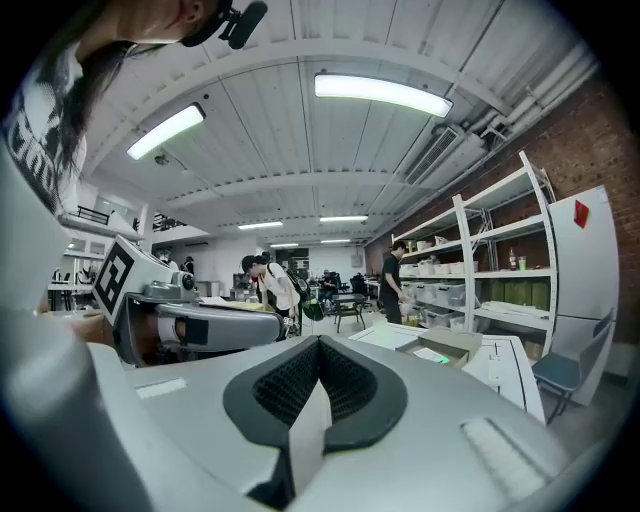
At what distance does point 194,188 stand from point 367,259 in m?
5.81

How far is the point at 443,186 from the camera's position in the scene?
2.14 metres

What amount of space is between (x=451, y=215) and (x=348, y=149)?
1773 millimetres

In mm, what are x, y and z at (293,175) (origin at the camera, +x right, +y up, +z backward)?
(-457, 1446, -2434)

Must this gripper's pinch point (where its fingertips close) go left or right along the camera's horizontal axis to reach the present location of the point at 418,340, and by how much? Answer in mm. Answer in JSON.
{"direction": "right", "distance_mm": 456}

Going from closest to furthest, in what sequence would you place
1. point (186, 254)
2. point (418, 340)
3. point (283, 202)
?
point (418, 340), point (283, 202), point (186, 254)

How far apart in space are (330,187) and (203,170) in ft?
7.79

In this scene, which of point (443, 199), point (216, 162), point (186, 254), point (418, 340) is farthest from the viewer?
point (186, 254)

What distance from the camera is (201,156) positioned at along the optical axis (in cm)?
164.9

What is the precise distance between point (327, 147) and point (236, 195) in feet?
7.04

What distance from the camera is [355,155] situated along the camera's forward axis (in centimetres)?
205.7

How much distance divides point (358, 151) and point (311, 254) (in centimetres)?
402.7

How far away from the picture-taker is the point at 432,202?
2.69 metres

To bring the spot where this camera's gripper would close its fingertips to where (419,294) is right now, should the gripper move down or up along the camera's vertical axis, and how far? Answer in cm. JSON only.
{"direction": "down", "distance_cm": 60.7}

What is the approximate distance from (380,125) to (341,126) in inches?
19.65

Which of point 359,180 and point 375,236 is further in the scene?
point 375,236

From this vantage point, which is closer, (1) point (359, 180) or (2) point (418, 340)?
(2) point (418, 340)

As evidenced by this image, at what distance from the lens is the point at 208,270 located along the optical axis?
4758 mm

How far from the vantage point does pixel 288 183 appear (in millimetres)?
2433

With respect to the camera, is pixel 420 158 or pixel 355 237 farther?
pixel 355 237

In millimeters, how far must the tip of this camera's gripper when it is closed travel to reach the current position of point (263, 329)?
42

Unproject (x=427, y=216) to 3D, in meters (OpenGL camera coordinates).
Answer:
(2.434, 0.937, -2.926)

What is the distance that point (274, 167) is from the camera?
2229 mm

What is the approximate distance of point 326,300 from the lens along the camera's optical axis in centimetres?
431.3

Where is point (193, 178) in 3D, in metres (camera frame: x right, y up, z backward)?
(-2.250, 1.421, -2.045)

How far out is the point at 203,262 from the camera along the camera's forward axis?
4741 mm

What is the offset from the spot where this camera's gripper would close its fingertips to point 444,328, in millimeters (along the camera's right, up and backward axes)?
(627, -298, -477)
